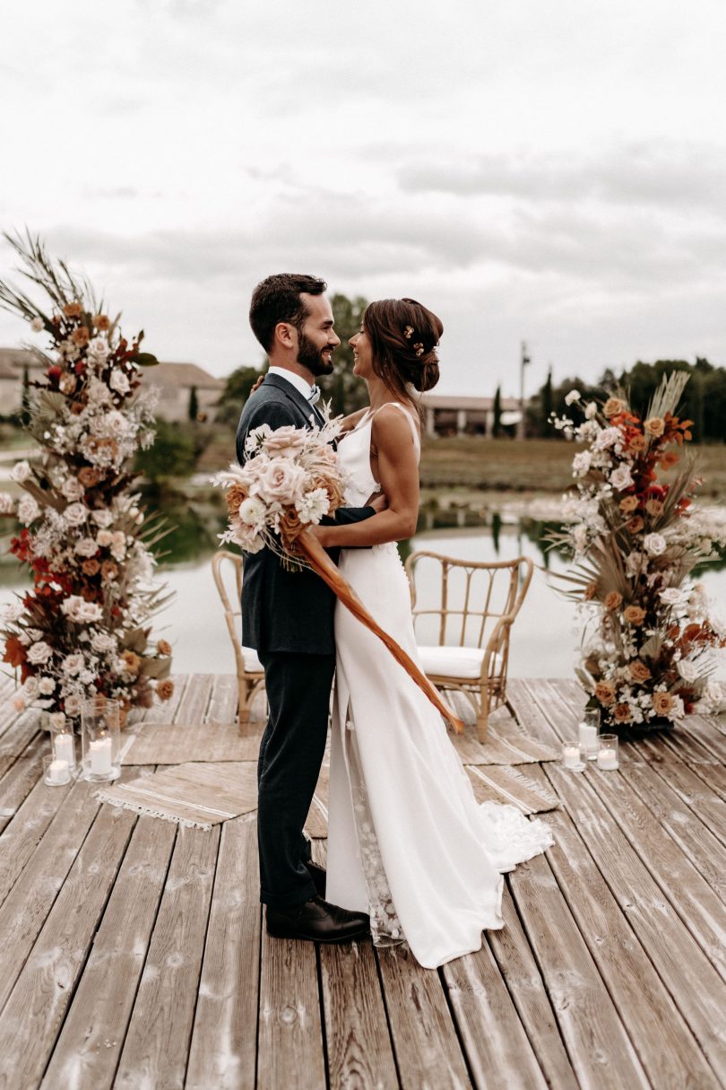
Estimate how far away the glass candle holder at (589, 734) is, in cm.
443.8
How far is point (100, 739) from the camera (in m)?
4.141
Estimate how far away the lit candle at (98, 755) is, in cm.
407.4
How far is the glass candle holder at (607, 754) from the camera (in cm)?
427.7
